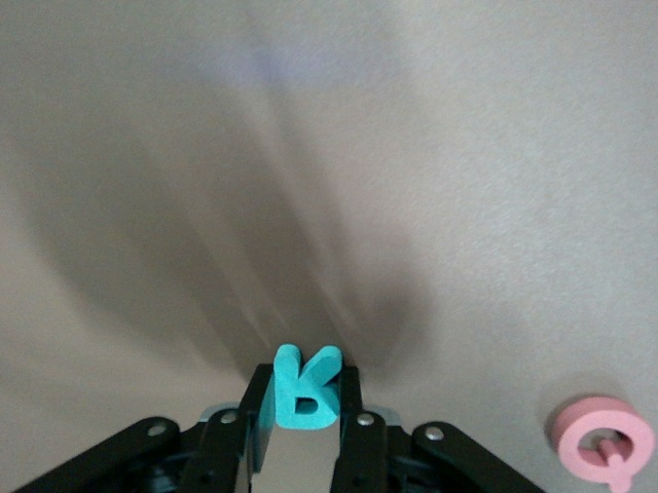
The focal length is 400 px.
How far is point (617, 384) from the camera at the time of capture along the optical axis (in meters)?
0.146

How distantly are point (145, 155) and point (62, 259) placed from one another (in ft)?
0.188

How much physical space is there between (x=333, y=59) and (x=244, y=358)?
115 millimetres

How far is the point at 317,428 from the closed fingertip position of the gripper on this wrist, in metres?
0.013

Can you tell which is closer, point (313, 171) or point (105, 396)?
point (313, 171)

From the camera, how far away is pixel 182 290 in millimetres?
154

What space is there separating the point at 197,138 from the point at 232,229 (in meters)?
0.034

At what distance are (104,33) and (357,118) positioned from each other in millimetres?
88

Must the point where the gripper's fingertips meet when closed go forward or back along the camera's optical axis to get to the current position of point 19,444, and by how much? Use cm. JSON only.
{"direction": "forward", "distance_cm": 2.2}

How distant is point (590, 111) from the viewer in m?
0.121

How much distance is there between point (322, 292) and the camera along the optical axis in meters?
0.148

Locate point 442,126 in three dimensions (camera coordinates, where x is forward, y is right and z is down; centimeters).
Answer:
(12.7, 3.5, -4.0)

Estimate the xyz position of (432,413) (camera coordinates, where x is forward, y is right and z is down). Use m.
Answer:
(0.158, 0.040, 0.065)

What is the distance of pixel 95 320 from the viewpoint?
0.534 feet

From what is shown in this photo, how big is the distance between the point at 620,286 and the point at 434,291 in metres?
0.062

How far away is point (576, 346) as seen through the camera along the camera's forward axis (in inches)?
5.64

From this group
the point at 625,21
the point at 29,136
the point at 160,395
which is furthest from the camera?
the point at 160,395

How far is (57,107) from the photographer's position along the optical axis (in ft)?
0.455

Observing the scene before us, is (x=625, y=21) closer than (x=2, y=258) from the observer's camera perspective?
Yes

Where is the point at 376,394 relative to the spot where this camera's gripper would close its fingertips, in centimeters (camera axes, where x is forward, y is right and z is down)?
(-0.6, 2.8, -0.5)

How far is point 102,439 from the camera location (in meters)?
0.180

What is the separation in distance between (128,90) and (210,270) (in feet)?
0.223

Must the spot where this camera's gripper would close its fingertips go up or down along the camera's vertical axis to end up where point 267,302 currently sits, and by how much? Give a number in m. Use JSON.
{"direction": "up", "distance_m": 0.043}

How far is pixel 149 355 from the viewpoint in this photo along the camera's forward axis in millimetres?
165

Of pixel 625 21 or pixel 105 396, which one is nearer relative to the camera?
pixel 625 21

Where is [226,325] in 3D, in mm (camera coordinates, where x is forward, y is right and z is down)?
(156, -41, 29)

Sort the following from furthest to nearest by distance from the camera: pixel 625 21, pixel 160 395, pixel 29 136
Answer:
1. pixel 160 395
2. pixel 29 136
3. pixel 625 21
